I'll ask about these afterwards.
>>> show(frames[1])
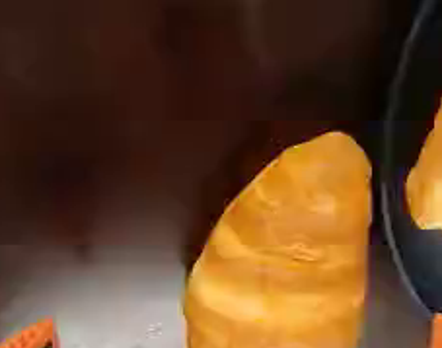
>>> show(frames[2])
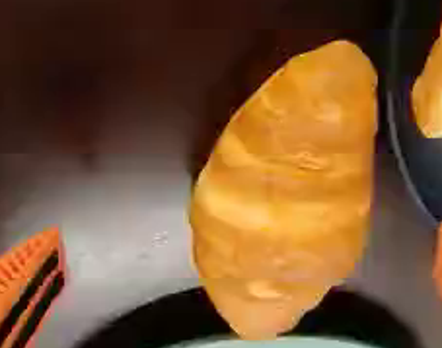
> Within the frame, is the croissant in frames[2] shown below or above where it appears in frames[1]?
Above
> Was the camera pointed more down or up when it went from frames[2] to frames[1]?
Up
